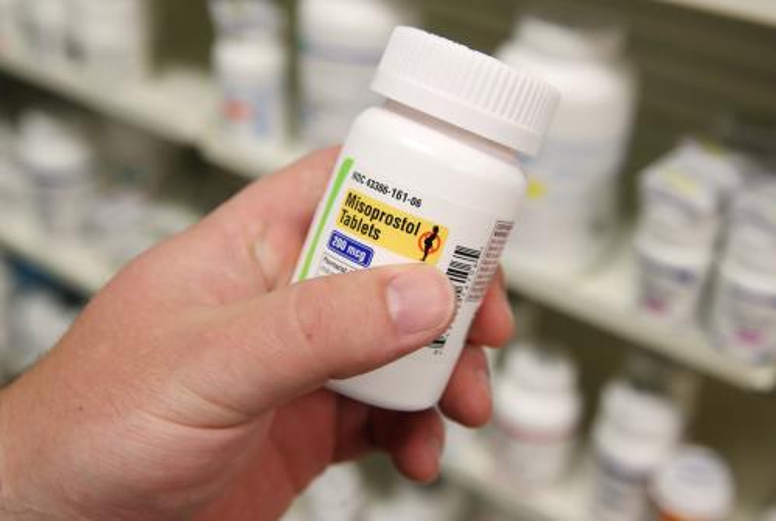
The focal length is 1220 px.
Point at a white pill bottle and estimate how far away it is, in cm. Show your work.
Pixel: (429, 192)
Endpoints: (380, 406), (464, 48)
Span in pixels = sqrt((464 - 380)**2 + (406 - 48)**2) = 368 px
True span ~ 8.6 cm
Depth = focal length * true span / span in pixels = 1220 * 8.6 / 368 = 28.5 cm
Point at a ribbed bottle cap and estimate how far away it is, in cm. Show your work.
Pixel: (465, 89)
Endpoints: (384, 55), (549, 123)
Span in pixels = sqrt((549 - 384)**2 + (123 - 55)**2) = 178 px
True span ~ 4.2 cm
Depth = focal length * true span / span in pixels = 1220 * 4.2 / 178 = 28.8 cm
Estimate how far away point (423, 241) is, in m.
0.283
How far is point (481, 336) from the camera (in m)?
0.359
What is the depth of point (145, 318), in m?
0.314
